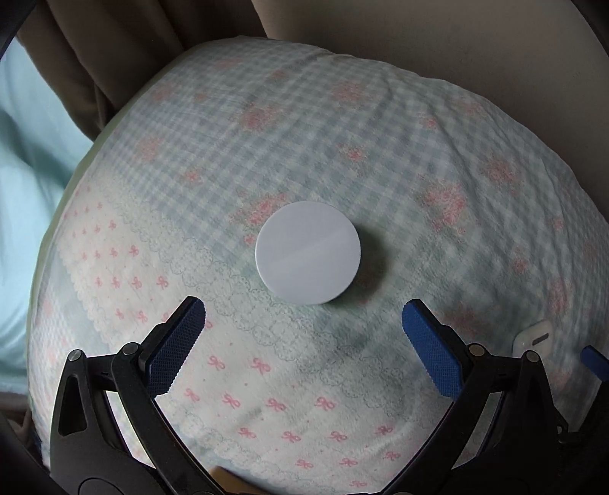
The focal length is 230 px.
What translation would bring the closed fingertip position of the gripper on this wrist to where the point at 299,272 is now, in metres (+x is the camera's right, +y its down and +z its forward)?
(-0.003, -0.010, 0.014)

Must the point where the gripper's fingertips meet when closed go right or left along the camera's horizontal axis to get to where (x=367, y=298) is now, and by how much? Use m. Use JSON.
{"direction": "right", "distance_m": 0.048}

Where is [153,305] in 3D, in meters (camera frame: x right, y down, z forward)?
(-0.149, 0.072, 0.187)

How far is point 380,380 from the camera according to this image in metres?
0.151

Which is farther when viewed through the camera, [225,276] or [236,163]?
[236,163]

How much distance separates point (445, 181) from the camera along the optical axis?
0.601 feet

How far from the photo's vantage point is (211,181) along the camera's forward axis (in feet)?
0.710

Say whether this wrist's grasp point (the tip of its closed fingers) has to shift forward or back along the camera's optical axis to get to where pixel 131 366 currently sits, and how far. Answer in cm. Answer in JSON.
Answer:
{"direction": "back", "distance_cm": 7.6}

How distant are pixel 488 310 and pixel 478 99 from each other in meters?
0.260

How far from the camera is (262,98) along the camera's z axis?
24.3 cm

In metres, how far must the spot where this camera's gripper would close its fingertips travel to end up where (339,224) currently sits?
0.049

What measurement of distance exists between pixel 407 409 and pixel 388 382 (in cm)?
3.6

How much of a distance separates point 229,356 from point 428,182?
0.749ft

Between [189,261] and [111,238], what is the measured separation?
13.7 cm

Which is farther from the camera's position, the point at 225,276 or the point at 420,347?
the point at 225,276

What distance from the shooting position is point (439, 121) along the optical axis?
0.667ft

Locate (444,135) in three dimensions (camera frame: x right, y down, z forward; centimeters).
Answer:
(14.3, -10.0, 19.5)

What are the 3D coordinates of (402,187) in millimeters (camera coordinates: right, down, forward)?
(84, -40, 189)

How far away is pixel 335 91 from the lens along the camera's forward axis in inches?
9.29

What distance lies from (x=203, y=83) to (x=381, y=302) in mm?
358

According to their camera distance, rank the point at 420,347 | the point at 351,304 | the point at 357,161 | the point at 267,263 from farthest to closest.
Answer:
1. the point at 357,161
2. the point at 351,304
3. the point at 267,263
4. the point at 420,347

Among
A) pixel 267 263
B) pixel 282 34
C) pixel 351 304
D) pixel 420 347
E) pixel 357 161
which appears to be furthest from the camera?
pixel 282 34

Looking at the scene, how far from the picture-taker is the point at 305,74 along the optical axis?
252 millimetres

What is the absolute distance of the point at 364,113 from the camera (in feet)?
0.715

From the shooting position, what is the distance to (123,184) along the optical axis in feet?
0.783

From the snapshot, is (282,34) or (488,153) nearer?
(488,153)

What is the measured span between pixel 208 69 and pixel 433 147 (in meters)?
0.345
